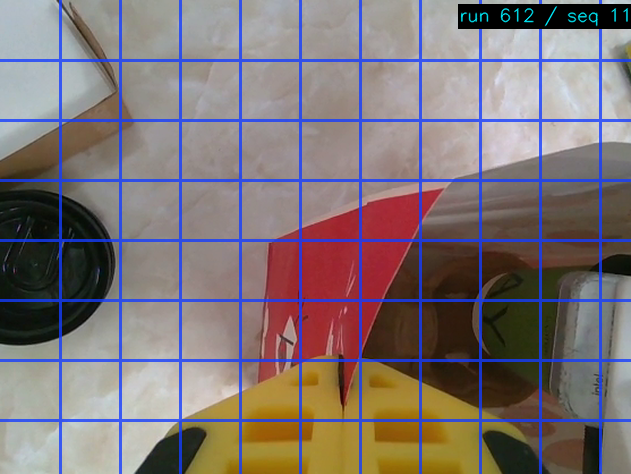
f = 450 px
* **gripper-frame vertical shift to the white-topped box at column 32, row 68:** 3.8 cm up
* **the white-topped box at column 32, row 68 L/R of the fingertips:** left
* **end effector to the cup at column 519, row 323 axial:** 11.7 cm
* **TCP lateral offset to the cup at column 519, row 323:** 9.2 cm to the right
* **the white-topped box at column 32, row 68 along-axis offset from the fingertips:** 19.9 cm
